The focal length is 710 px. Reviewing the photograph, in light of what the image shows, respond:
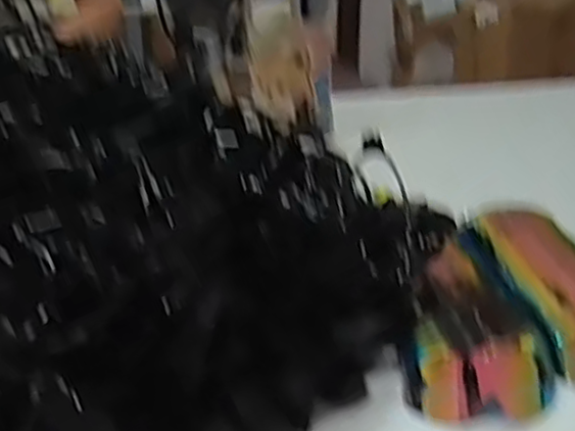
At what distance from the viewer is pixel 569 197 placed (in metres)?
1.205

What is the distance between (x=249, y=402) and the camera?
526 millimetres

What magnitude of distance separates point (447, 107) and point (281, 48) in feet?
2.147

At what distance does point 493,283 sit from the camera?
0.680 meters

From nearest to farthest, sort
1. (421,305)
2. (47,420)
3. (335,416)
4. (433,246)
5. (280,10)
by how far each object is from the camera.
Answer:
(47,420), (335,416), (421,305), (433,246), (280,10)

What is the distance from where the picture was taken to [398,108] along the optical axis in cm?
176.8

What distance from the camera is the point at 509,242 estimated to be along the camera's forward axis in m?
0.784

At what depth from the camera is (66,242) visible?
54.2cm

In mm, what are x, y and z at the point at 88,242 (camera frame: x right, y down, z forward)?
(-144, 20, 544)

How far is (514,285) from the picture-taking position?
706 mm

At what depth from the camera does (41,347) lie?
1.606 ft

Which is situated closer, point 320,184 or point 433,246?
point 320,184

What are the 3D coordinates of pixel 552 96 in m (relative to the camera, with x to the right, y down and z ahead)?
(0.584, -0.264, 1.529)

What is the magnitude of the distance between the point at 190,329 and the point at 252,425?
84 millimetres

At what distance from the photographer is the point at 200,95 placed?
73.5 centimetres

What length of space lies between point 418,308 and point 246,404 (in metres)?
0.186

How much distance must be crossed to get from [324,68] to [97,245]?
71.3 centimetres

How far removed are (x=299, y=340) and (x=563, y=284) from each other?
11.43 inches

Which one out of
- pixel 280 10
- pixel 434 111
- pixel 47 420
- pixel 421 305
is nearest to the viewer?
pixel 47 420

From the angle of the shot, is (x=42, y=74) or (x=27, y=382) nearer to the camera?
(x=27, y=382)

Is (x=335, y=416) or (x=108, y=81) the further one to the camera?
(x=108, y=81)

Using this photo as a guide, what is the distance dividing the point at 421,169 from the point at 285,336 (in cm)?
128.5

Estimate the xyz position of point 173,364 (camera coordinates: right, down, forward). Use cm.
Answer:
(-8.0, 10.6, 51.4)
